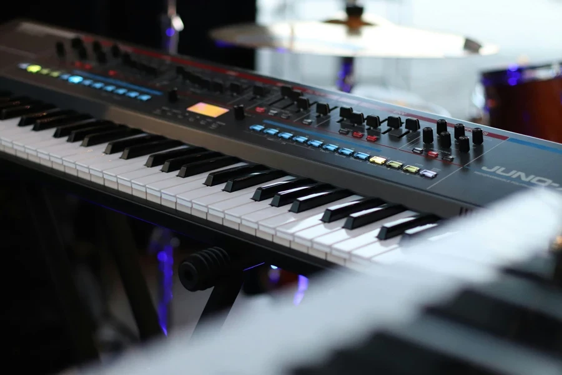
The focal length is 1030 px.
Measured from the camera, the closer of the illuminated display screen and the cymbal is the illuminated display screen.
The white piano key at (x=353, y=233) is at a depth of 1.046 metres.
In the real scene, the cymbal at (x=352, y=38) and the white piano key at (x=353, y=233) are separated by 0.621 metres, point to point.
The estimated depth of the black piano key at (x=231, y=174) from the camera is 1.177 metres.
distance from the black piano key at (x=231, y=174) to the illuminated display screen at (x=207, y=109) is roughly 0.150 metres
